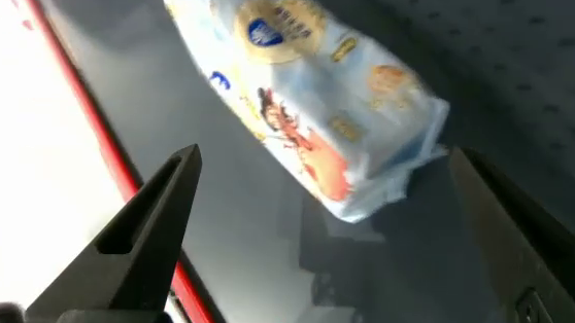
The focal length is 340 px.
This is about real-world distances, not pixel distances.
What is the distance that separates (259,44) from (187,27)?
0.075m

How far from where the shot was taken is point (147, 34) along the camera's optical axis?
0.363 meters

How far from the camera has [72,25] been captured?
0.379 m

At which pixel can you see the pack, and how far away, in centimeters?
(309, 96), 19.2 centimeters

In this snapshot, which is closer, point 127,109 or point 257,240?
point 257,240

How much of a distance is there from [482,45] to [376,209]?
155 mm

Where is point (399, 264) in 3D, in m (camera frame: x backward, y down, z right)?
(-0.248, 0.077, 0.083)

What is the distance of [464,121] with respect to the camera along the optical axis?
29.0 centimetres

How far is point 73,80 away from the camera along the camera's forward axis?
34.8 cm

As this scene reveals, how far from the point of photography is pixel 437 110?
18.4 centimetres

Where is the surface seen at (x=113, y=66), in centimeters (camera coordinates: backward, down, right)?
(-34.9, -9.5, -17.3)

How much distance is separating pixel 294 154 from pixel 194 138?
4.65 inches

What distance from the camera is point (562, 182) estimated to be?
0.259 meters

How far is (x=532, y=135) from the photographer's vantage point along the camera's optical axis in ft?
0.879

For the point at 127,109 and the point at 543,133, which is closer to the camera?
the point at 543,133

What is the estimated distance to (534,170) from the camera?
0.265 meters

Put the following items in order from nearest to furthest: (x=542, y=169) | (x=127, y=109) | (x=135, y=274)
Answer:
(x=135, y=274) < (x=542, y=169) < (x=127, y=109)

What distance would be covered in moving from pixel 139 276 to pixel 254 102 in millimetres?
158
